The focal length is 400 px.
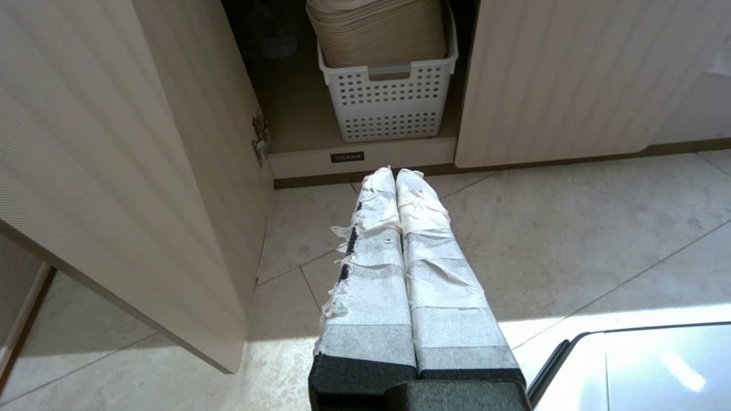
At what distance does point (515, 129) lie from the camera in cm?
80.4

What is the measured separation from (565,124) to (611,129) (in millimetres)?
103

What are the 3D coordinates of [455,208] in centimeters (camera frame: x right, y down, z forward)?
(19.9, 0.7, 89.0)

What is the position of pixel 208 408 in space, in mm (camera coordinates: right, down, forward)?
(-273, 353, 687)

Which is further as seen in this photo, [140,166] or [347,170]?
[347,170]

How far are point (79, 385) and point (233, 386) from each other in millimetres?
289

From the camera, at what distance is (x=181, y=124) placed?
0.53 meters

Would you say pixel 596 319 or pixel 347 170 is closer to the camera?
pixel 596 319

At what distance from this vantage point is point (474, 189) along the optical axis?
3.007ft

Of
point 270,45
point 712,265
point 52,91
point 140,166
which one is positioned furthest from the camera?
point 270,45

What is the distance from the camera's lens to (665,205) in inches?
33.49

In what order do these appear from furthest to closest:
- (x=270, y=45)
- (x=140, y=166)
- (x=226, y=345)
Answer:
(x=270, y=45) > (x=226, y=345) > (x=140, y=166)

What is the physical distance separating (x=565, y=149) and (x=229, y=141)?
681mm

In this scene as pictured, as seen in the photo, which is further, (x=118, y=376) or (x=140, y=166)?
(x=118, y=376)

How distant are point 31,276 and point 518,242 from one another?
1.00 metres

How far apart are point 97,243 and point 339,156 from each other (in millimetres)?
544

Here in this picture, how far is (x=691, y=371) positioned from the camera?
0.43m

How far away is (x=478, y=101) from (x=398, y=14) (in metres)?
0.21

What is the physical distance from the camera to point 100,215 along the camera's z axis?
1.276ft

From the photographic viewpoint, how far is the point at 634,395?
16.44 inches

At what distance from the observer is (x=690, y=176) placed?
2.917 feet

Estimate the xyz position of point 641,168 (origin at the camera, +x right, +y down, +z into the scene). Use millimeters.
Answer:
(625, -83, 910)

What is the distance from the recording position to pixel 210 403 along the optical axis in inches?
27.16
